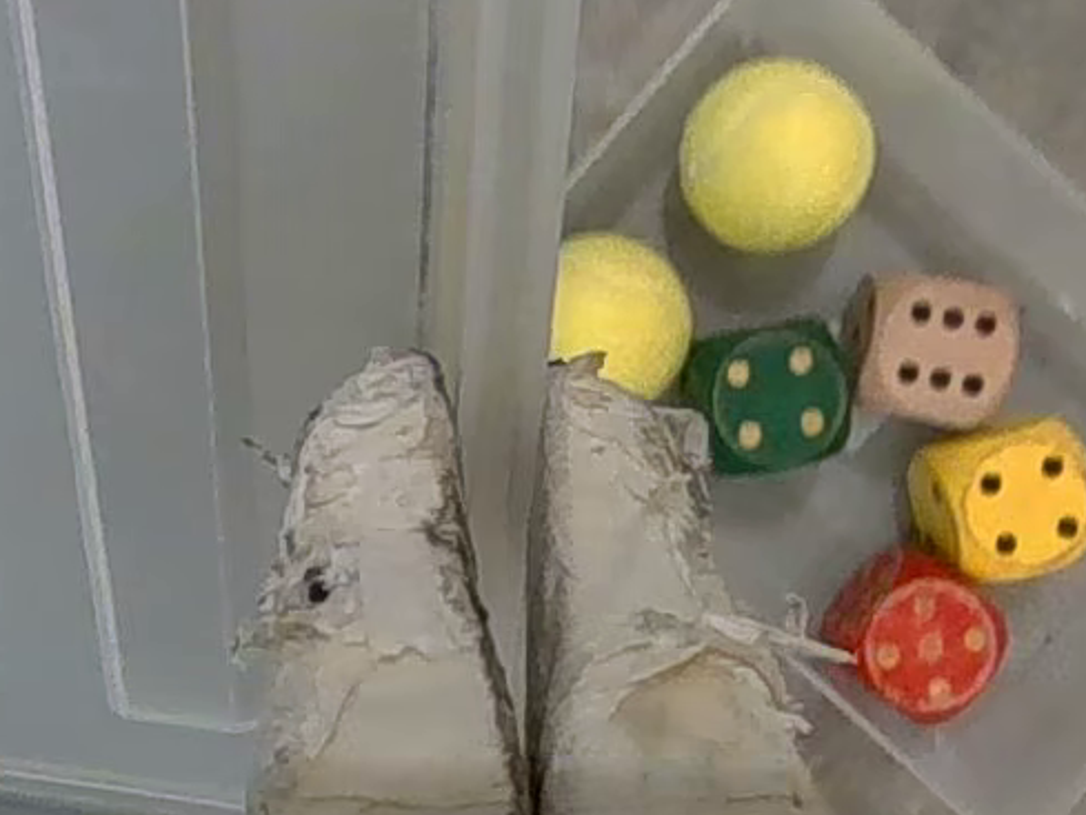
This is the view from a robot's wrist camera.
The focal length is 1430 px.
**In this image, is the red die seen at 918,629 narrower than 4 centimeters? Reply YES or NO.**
NO.

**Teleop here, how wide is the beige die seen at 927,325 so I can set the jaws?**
Around 5.6 centimeters.

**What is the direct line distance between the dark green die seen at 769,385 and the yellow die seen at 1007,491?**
Around 8.9 centimeters.

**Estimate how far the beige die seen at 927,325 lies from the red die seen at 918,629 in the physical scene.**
Around 10.4 centimeters.

